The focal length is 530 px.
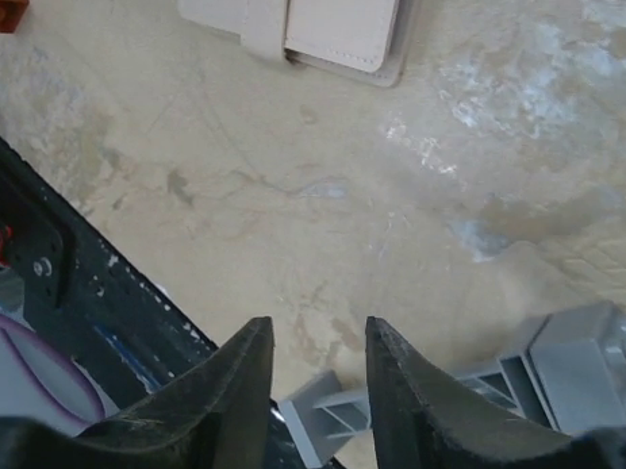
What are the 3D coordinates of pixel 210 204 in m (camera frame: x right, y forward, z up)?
(-0.051, 0.269, 0.015)

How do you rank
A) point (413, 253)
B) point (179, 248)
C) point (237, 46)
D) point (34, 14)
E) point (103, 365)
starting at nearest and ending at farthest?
point (413, 253), point (237, 46), point (179, 248), point (34, 14), point (103, 365)

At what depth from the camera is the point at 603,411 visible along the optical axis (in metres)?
0.144

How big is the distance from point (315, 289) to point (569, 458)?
20.9cm

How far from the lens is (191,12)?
0.224m

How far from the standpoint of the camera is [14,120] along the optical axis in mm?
368

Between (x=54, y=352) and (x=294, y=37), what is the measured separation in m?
0.327

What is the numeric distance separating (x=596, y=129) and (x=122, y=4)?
22.9 cm

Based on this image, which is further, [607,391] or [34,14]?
[34,14]

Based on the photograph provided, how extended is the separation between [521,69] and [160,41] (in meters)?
0.173

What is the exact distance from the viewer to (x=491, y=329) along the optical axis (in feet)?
0.634

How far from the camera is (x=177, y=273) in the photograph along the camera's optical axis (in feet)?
0.983

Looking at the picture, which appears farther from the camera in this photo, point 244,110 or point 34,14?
point 34,14

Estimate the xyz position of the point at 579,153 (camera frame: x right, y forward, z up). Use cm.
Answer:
(8.2, 16.2, 2.5)

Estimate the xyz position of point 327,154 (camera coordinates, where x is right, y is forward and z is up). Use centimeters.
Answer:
(0.6, 21.9, 3.2)

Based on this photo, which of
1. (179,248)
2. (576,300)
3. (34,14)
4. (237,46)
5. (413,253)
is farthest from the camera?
(34,14)

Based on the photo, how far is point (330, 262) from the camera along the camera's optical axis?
0.760 ft

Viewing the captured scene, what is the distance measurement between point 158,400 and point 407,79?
0.145 meters

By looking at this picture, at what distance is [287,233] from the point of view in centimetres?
24.3

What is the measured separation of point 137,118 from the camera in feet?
0.941

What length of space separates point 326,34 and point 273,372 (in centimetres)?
16.5

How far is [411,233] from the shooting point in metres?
0.204

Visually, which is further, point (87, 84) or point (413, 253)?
point (87, 84)
